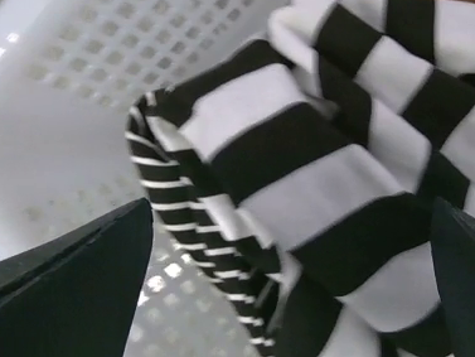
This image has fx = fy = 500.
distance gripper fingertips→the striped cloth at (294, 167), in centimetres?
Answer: Around 1.4 cm, I'd say.
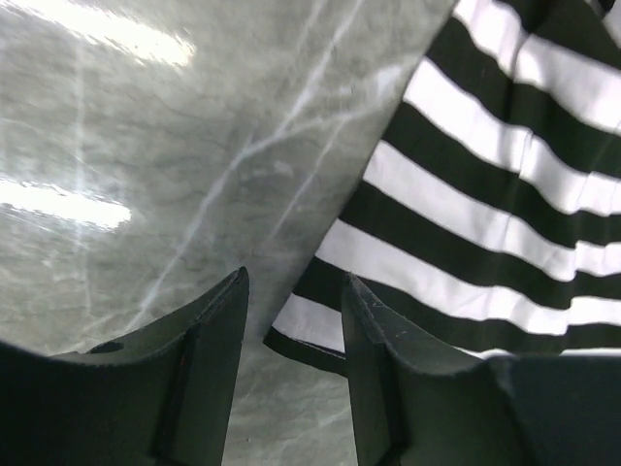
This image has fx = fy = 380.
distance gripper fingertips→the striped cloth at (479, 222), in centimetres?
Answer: Around 10.7 cm, I'd say.
